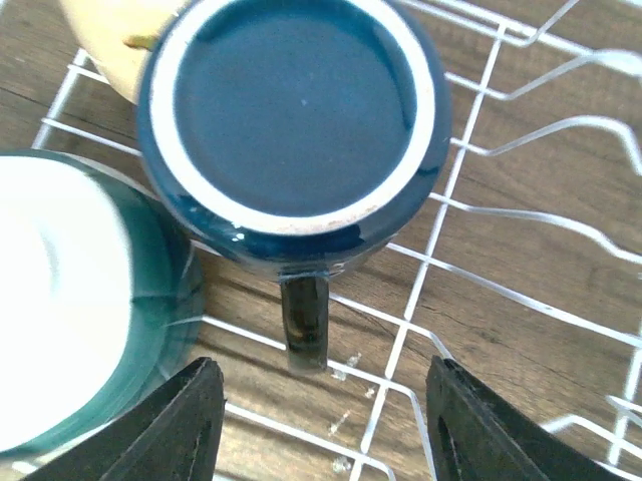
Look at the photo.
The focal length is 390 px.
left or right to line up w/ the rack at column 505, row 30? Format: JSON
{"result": "right"}

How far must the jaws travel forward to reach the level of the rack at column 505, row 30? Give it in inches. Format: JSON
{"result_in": 7.1}

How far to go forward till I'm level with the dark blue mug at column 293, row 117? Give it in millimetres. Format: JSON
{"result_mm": 31}

